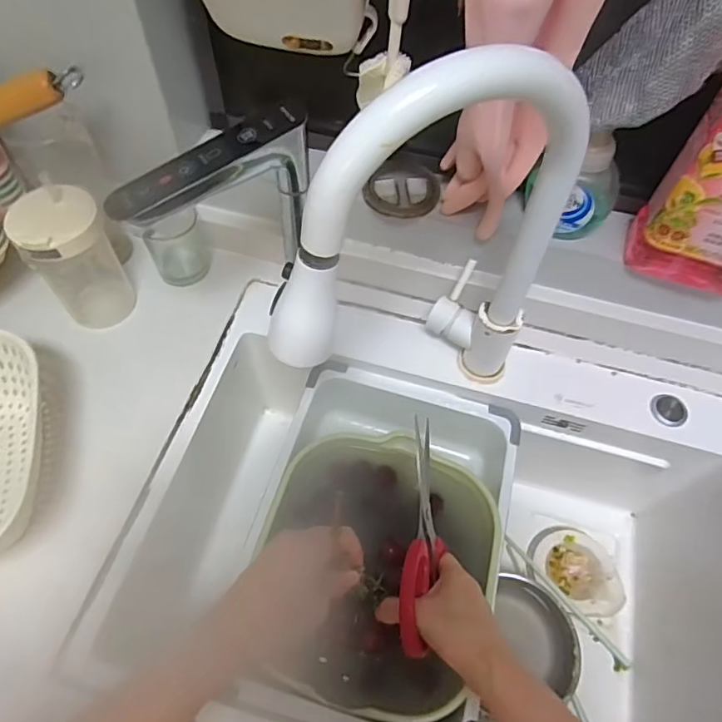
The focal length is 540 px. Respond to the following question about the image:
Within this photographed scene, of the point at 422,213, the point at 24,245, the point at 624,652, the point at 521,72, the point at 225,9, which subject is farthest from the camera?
the point at 624,652

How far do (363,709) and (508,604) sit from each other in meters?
0.211

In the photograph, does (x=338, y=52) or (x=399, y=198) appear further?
(x=399, y=198)

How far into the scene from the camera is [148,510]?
0.527 meters

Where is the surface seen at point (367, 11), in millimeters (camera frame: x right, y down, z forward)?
(5, -301, 466)

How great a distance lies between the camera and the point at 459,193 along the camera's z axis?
558 millimetres

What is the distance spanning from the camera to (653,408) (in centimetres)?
60.1

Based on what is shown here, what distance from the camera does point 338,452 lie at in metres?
0.589

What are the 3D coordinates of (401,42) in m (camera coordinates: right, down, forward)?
(0.034, -0.267, 0.455)

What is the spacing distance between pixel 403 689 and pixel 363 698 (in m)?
0.039

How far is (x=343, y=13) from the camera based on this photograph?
44.0 cm

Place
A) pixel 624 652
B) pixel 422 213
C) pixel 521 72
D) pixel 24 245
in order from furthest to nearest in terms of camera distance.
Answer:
pixel 624 652 > pixel 422 213 > pixel 24 245 > pixel 521 72

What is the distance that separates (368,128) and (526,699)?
0.360 meters

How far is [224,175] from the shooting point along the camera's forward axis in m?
0.414

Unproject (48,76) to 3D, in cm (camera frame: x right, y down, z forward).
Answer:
(-27.8, -25.4, 48.3)

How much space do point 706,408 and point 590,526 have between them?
24.1 cm

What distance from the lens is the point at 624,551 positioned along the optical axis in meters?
0.724

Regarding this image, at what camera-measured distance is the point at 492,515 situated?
1.825 feet

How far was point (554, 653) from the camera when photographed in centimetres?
57.5

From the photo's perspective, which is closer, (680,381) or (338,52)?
(338,52)

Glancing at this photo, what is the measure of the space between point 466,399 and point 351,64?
0.366m

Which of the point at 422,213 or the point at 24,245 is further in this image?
the point at 422,213

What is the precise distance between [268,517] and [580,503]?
460 mm
